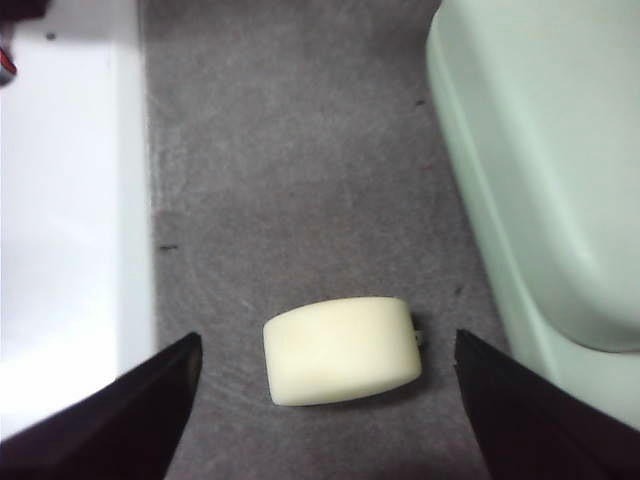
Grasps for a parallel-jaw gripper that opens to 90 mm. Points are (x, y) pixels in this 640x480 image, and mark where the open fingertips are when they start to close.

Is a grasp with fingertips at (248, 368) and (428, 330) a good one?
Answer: Yes

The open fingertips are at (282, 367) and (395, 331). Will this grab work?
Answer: No

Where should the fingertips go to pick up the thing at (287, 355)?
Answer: [[333, 289], [348, 430]]

